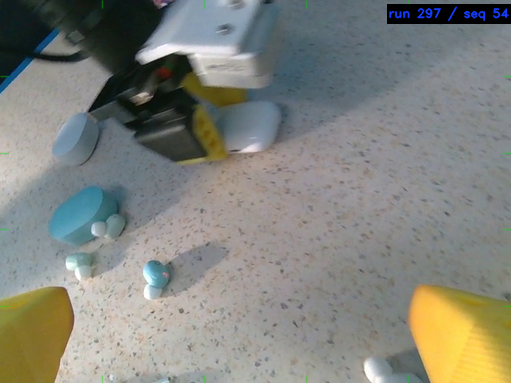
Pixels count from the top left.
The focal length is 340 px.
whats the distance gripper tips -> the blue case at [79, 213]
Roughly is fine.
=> 23 centimeters
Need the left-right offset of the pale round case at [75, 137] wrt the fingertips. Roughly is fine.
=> 17 centimeters to the left
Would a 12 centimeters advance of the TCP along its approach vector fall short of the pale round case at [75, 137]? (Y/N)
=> Y
